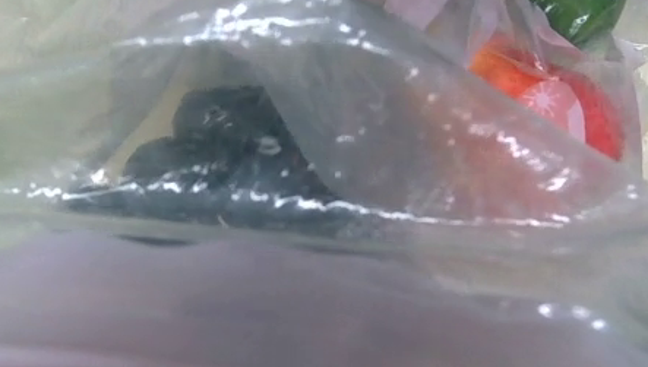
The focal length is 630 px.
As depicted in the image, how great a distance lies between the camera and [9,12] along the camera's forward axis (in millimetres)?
218

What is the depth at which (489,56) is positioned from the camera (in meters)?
0.20

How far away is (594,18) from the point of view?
23.5 cm

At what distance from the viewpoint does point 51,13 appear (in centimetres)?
21.3
